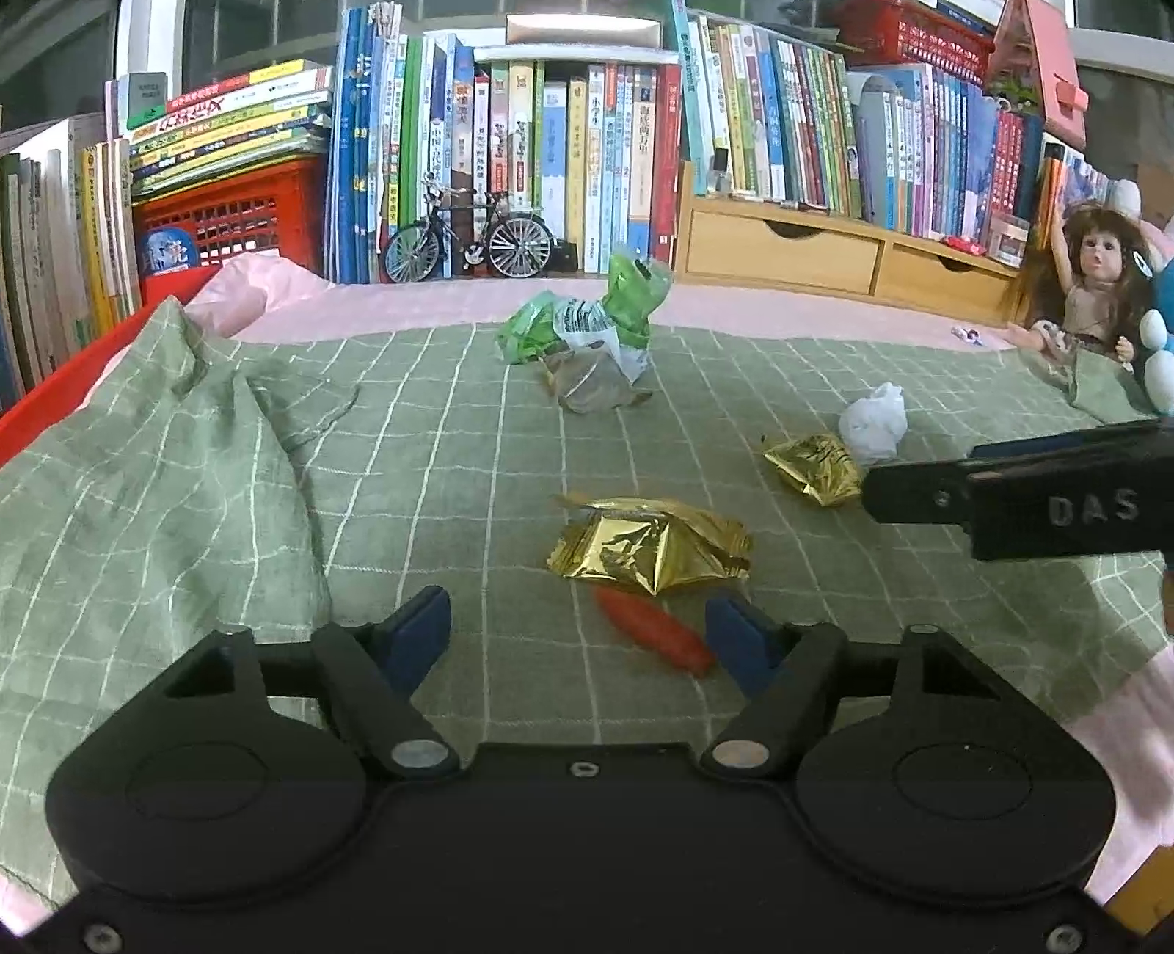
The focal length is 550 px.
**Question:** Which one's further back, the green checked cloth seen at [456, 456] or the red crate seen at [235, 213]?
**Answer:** The red crate.

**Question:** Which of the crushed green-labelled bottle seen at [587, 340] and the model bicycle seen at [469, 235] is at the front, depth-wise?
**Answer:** The crushed green-labelled bottle.

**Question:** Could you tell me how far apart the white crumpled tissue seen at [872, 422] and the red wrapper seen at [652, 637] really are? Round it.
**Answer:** 17 centimetres.

